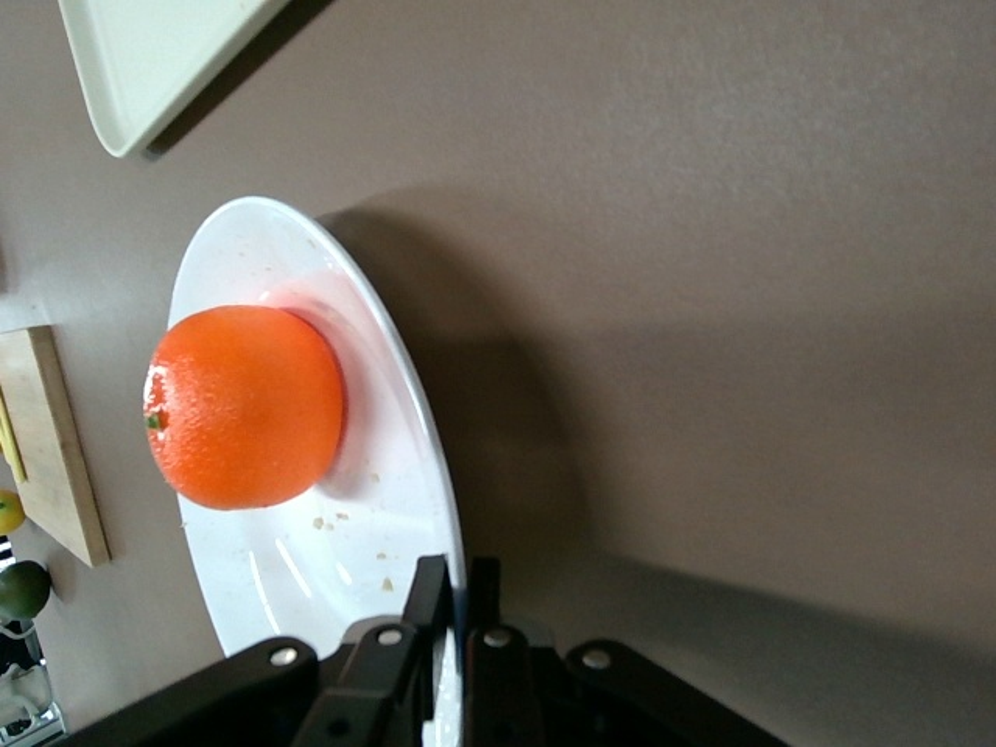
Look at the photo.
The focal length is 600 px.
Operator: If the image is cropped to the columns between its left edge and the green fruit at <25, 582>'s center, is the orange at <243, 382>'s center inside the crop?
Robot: No.
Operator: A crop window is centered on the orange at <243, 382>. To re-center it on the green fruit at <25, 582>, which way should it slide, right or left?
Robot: Left.
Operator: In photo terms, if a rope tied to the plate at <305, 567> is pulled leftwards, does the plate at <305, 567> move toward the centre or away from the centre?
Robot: Away from the centre.
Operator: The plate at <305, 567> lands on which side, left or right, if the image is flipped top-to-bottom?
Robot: Left.
